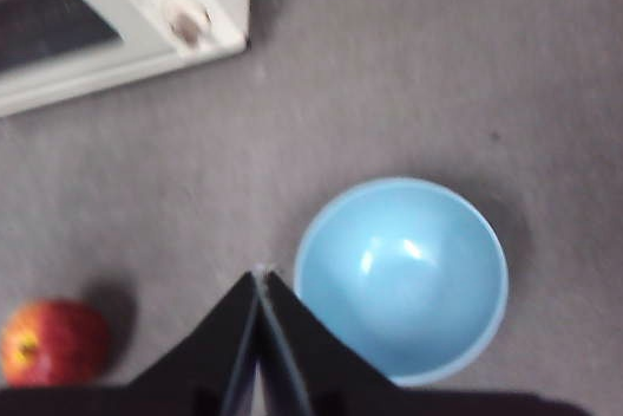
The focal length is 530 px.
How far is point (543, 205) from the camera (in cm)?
34.7
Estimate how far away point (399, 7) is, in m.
0.452
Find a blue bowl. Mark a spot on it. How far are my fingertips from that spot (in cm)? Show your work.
Where the fingertips would meet: pixel (261, 284), depth ≈ 13.4 cm
Blue bowl: pixel (400, 266), depth ≈ 35.3 cm
Ahead = object depth − fingertip depth = 35.3 − 13.4 = 21.9 cm
Right of the fingertips ≈ 9.2 cm
Down from the fingertips ≈ 3.1 cm
Straight-line distance = √(ahead² + right² + down²) = √(21.9² + 9.2² + 3.1²) = 24.0 cm
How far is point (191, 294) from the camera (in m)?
0.425
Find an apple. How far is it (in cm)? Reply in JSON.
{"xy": [54, 339], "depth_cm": 38.3}
